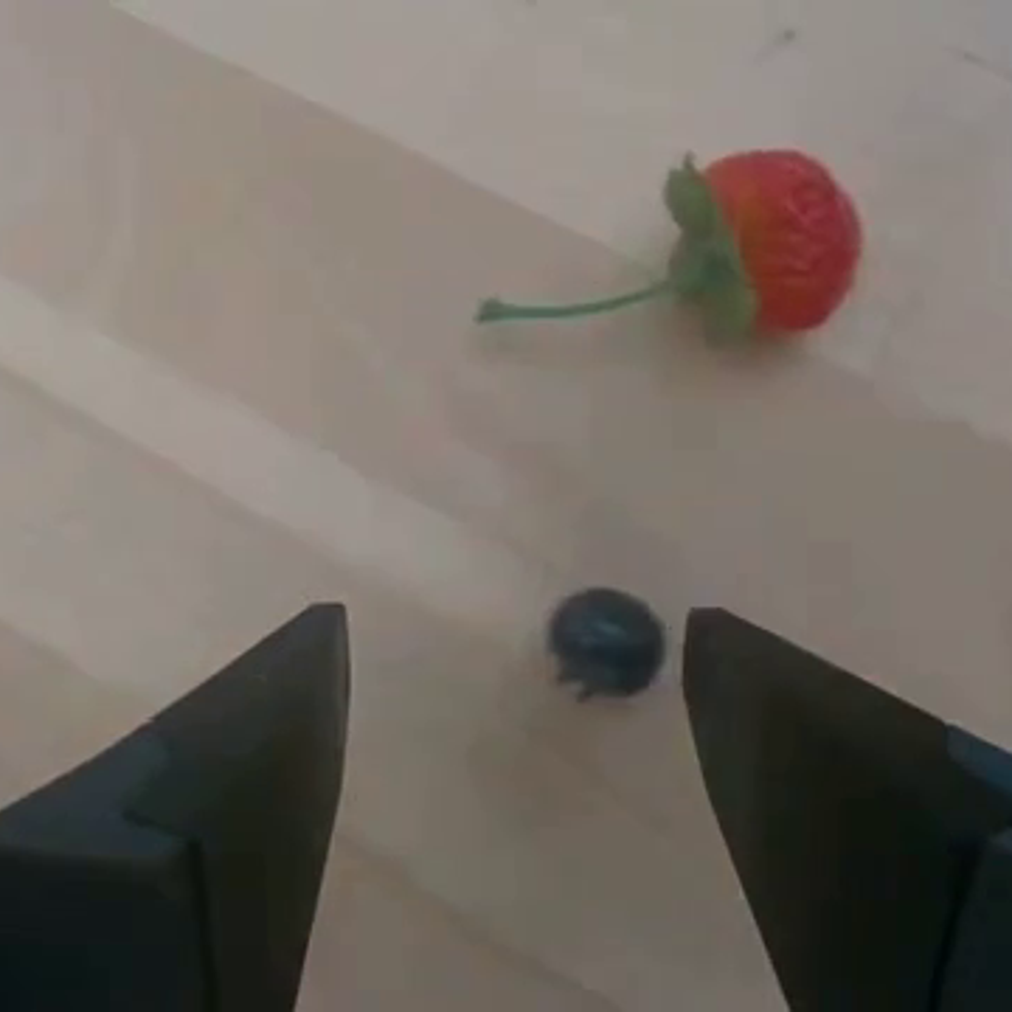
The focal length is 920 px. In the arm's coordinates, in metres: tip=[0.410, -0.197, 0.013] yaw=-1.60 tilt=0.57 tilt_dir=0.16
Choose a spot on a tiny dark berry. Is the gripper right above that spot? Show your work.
Tiny dark berry: pixel (608, 645)
Where the gripper would land: (536, 663)
Offset right in the image ≈ 0.010 m
Offset up in the image ≈ 0.002 m
Image right, in the arm's axes = (cos(yaw), sin(yaw)) = (cos(-1.60), sin(-1.60)) = (-0.029, -1.000)
Image up, in the arm's axes = (-sin(yaw), cos(yaw)) = (1.000, -0.029)
Move = offset right × image right + offset up × image up = 0.010 × (-0.029, -1.000) + 0.002 × (1.000, -0.029) = (0.002, -0.010) m
Target = tip + move = (0.410, -0.197) + (0.002, -0.010) = (0.412, -0.207) m
Length of the move = √(0.002² + (-0.010)²) = 0.010 m
Lined up (within 0.02 m)? 0.010 < 0.02, so yes
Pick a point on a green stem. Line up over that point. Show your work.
Green stem: pixel (591, 305)
Where the gripper would land: (536, 663)
Offset right in the image ≈ 0.009 m
Offset up in the image ≈ 0.053 m
Image right, in the arm's axes = (cos(yaw), sin(yaw)) = (cos(-1.60), sin(-1.60)) = (-0.029, -1.000)
Image up, in the arm's axes = (-sin(yaw), cos(yaw)) = (1.000, -0.029)
Move = offset right × image right + offset up × image up = 0.009 × (-0.029, -1.000) + 0.053 × (1.000, -0.029) = (0.053, -0.011) m
Target = tip + move = (0.410, -0.197) + (0.053, -0.011) = (0.463, -0.208) m
Length of the move = √(0.053² + (-0.011)²) = 0.054 m
Lined up before the move (within 0.02 m)? 0.054 ≥ 0.02, so no
